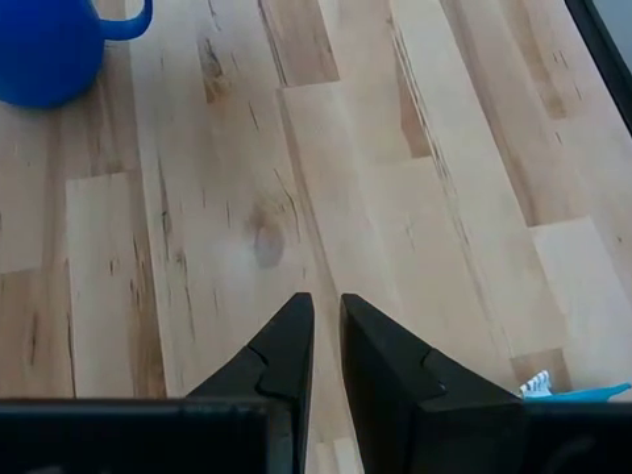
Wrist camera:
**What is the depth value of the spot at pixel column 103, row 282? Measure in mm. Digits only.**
231

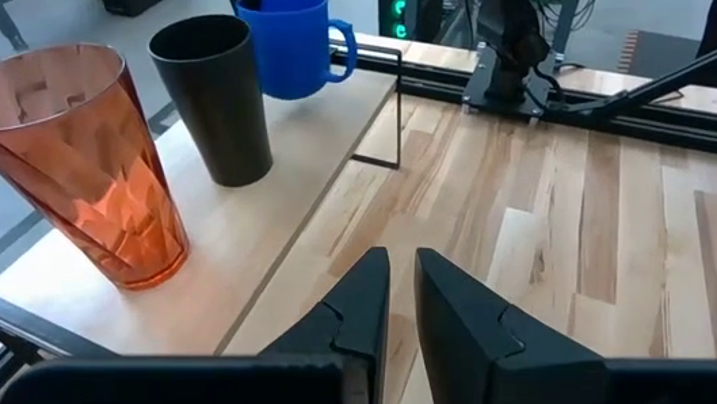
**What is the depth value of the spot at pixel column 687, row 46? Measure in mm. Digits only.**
2452

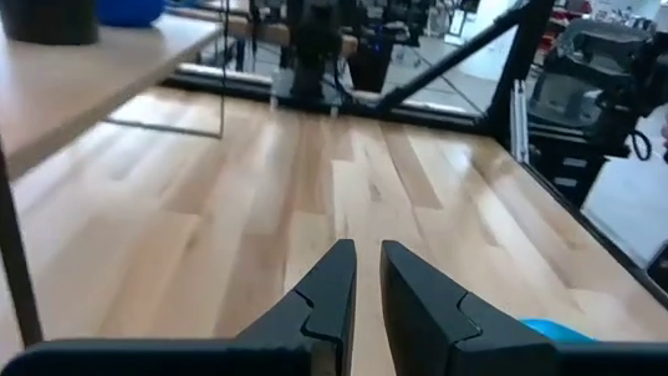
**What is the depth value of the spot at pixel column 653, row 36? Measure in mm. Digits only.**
712

